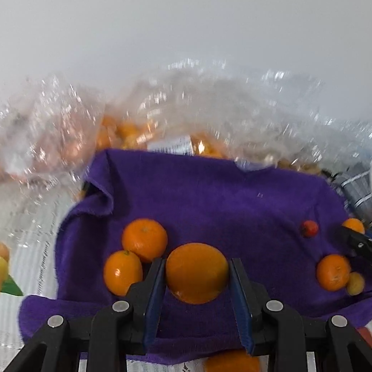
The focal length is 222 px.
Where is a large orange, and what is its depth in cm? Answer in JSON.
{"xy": [196, 272], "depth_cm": 10.4}
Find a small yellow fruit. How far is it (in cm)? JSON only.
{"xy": [355, 282], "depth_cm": 19.8}
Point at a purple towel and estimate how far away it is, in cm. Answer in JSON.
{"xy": [218, 203], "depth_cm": 26.2}
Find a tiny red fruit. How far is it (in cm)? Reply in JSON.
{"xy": [308, 229], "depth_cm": 24.4}
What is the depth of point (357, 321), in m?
0.173
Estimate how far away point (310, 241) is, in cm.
24.7
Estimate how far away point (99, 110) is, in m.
0.237
